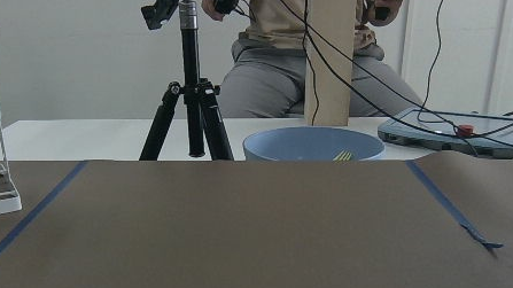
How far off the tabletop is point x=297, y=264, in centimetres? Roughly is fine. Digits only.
0
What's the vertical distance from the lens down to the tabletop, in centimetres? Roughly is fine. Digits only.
20
